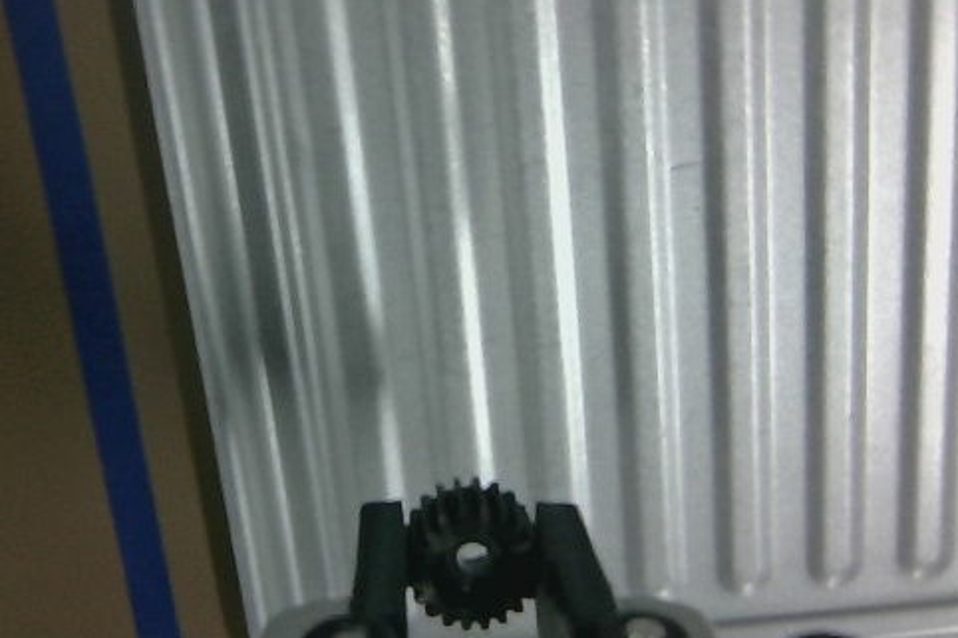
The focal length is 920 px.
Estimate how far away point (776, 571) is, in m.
0.21
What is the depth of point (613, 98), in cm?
18.1
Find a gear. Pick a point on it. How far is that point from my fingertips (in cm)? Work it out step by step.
Where the fingertips would meet: pixel (469, 563), depth ≈ 16.0 cm
Gear: pixel (470, 533), depth ≈ 14.6 cm
Ahead = object depth - fingertip depth = 14.6 - 16.0 = -1.4 cm
Right of the fingertips ≈ -0.1 cm
Down from the fingertips ≈ -1.0 cm
Total distance = √(ahead² + right² + down²) = √((-1.4)² + (-0.1)² + (-1.0)²) = 1.7 cm
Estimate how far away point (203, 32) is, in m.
0.18
